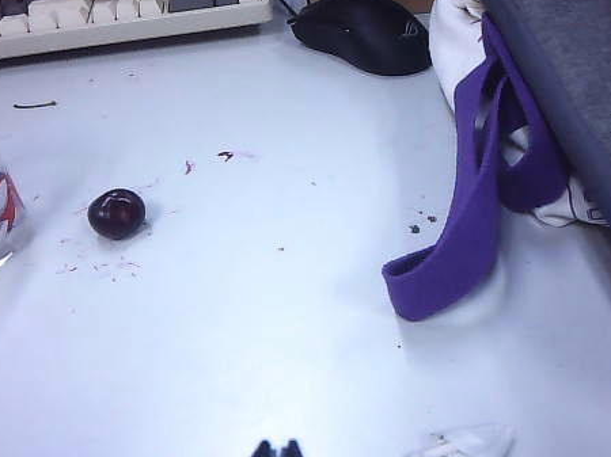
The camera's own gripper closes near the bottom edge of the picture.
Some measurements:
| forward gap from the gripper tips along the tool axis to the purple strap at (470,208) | 6 inches |
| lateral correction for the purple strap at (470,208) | right |
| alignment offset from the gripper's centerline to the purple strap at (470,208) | 2 inches right; 2 inches down |
